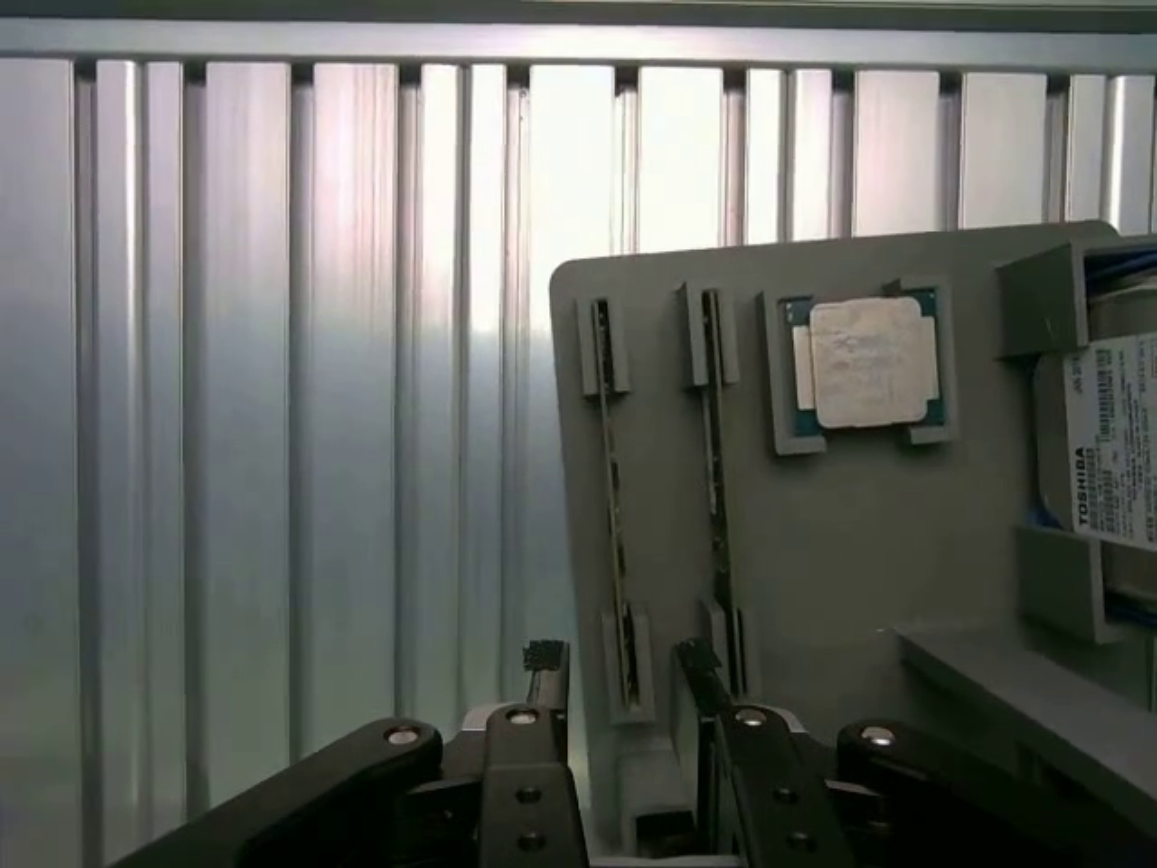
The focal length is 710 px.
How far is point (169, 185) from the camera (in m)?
0.261
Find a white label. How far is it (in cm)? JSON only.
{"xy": [1110, 378], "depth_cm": 21.1}
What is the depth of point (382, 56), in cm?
26.1
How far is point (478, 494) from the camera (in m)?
0.263
